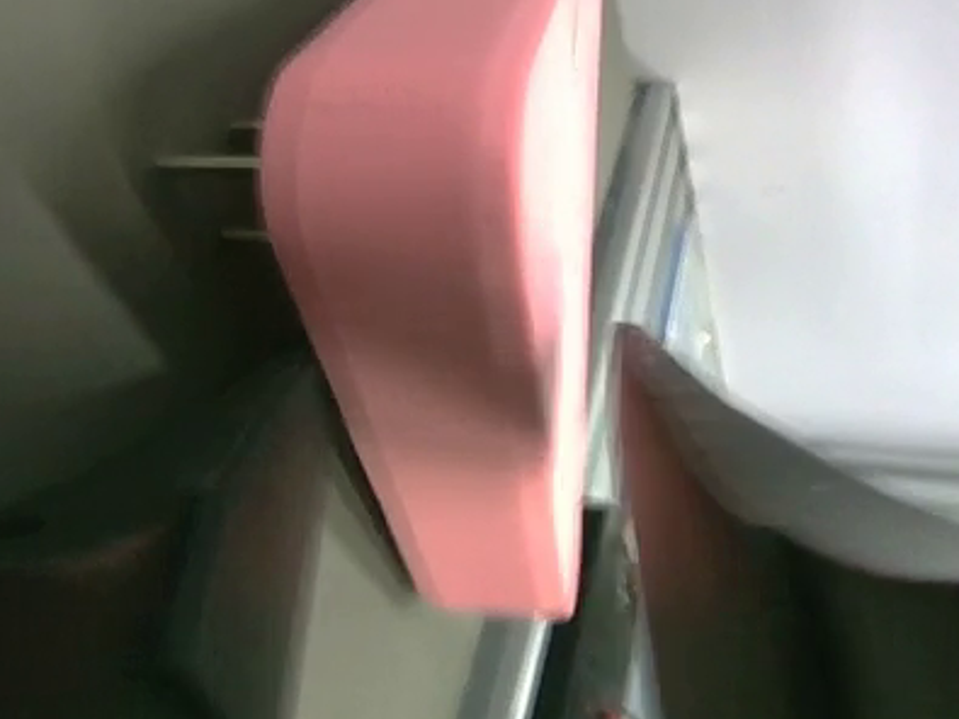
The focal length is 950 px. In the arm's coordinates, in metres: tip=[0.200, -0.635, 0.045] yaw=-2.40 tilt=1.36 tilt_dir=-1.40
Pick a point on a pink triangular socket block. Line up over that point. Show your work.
Pink triangular socket block: at (433, 120)
Where the gripper would land: (465, 347)
Offset right in the picture ≈ -0.044 m
Offset up in the picture ≈ 0.026 m
Picture right, in the arm's axes = (cos(yaw), sin(yaw)) = (cos(-2.40), sin(-2.40)) = (-0.737, -0.675)
Picture up, in the arm's axes = (-sin(yaw), cos(yaw)) = (0.675, -0.737)
Move = offset right × picture right + offset up × picture up = -0.044 × (-0.737, -0.675) + 0.026 × (0.675, -0.737) = (0.050, 0.011) m
Target = tip + move = (0.200, -0.635) + (0.050, 0.011) = (0.250, -0.624) m
Length of the move = √(0.050² + 0.011²) = 0.051 m
Lined up to begin with (within 0.02 m)? 0.051 ≥ 0.02, so no
